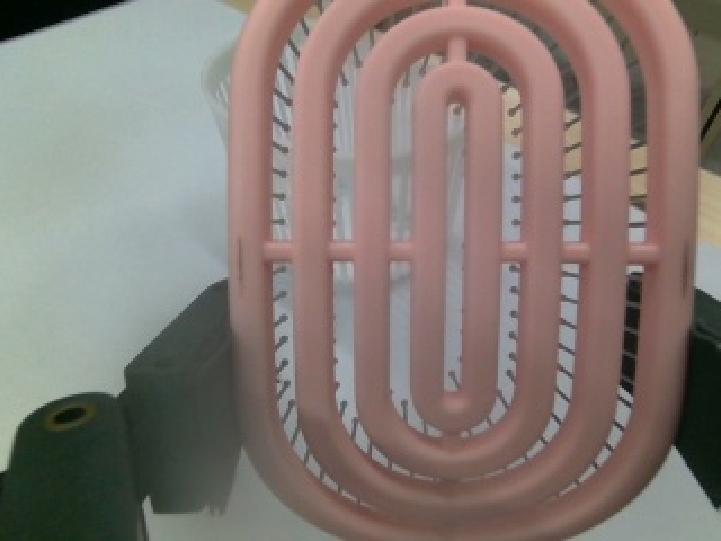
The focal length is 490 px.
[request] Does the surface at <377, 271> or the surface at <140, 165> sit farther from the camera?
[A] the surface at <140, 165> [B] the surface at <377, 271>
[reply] A
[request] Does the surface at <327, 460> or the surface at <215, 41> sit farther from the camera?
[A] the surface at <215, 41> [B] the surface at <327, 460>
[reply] A
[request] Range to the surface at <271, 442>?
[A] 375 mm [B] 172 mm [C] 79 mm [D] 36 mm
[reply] C
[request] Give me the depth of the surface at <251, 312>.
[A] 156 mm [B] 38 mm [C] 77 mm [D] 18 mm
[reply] C
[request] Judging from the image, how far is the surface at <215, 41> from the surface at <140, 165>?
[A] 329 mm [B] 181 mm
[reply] B
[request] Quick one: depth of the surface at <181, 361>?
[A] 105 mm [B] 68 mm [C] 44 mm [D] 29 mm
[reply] B
